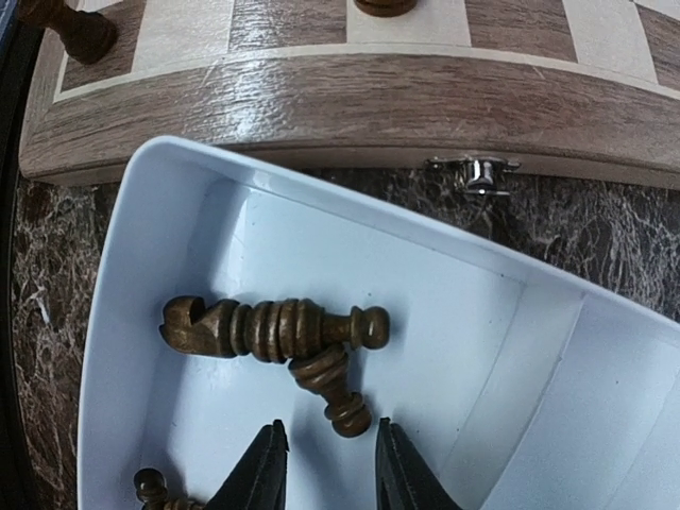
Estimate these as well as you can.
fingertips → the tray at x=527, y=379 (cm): 5.5
